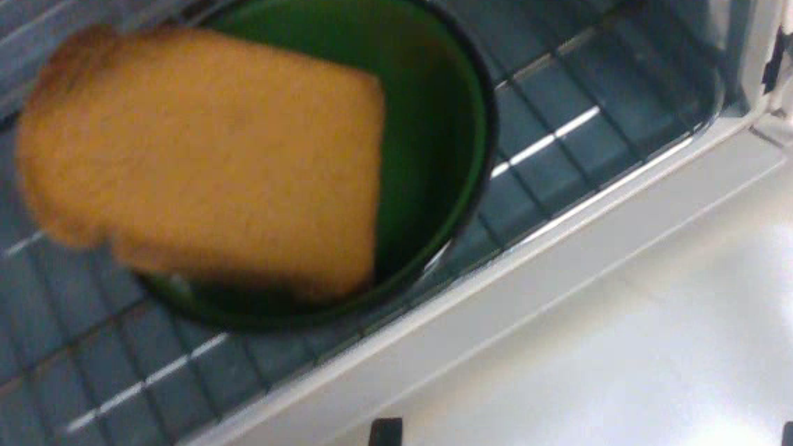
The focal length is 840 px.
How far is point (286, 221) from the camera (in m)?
0.331
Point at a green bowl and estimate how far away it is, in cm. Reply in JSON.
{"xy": [367, 25], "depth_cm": 34.6}
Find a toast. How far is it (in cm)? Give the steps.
Position in the image: (215, 155)
Opposite edges: (182, 274), (224, 36)
Apparent size = sqrt((224 - 182)^2 + (274 - 36)^2) = 242 px
Physical size: about 9.7 cm
Depth = focal length * physical size / apparent size = 840 * 9.7 / 242 = 33.7 cm
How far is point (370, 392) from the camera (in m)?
0.371
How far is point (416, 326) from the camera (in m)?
0.375
